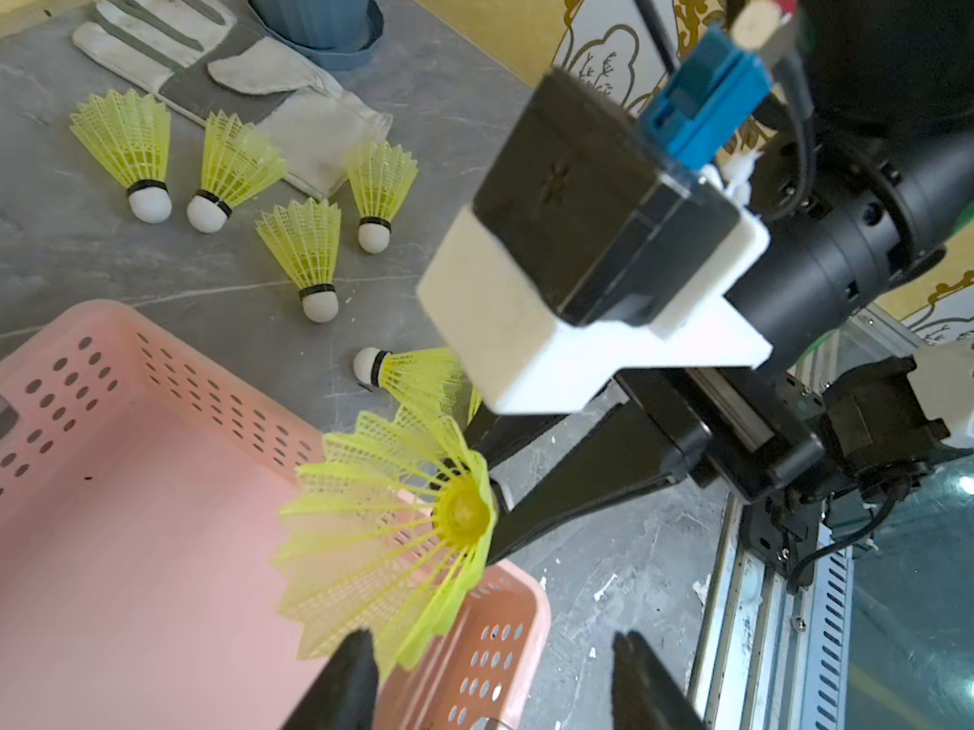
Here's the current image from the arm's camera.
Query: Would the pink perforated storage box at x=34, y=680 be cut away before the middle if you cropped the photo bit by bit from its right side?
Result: no
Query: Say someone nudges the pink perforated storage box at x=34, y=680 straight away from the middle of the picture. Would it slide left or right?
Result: left
